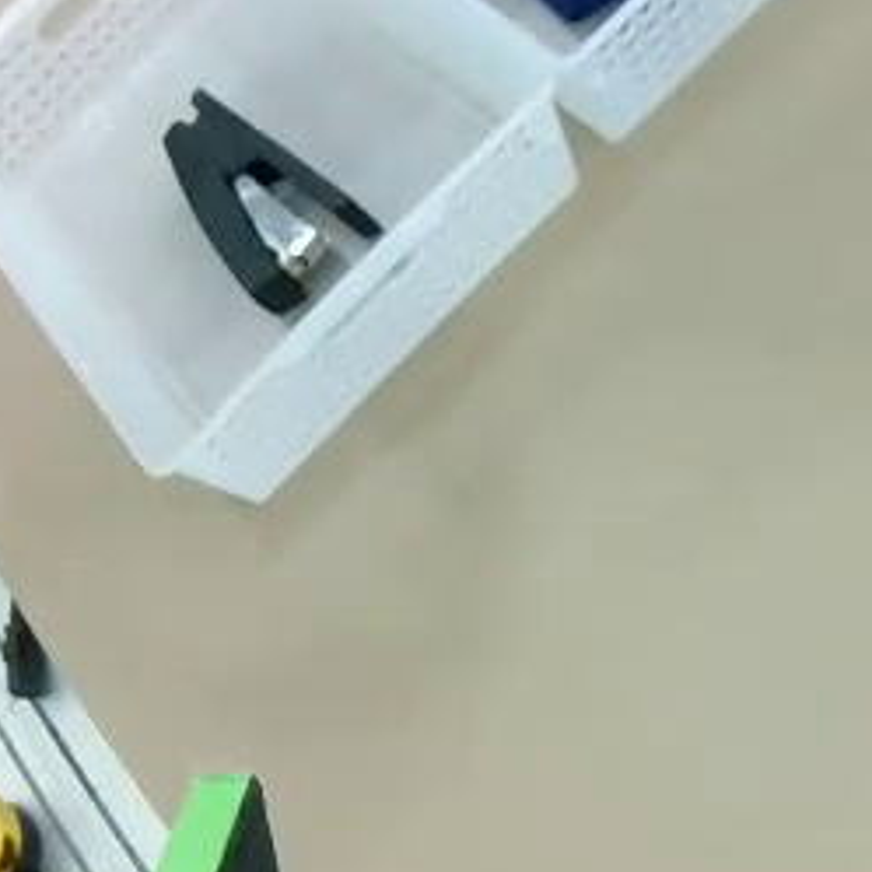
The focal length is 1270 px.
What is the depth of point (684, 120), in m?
0.527
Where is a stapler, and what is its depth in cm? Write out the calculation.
Position in the image: (236, 173)
Edge pixels: (210, 241), (297, 154)
Apparent size = sqrt((297 - 210)**2 + (241 - 154)**2) = 123 px
Real size ~ 5.5 cm
Depth = focal length * real size / apparent size = 1270 * 5.5 / 123 = 56.8 cm
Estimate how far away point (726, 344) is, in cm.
48.5
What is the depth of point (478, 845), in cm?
44.4
